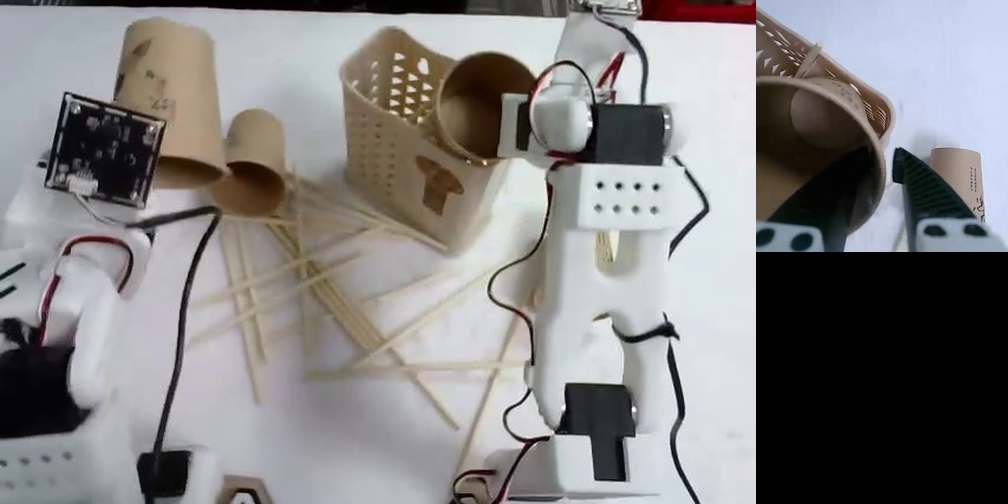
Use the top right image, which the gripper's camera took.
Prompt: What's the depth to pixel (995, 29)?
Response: About 32.0 cm from the camera.

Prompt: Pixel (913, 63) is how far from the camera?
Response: Approximately 31.8 cm.

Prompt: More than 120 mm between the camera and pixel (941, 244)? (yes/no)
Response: No

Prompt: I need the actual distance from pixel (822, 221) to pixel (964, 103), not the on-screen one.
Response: 26.4 cm or so.

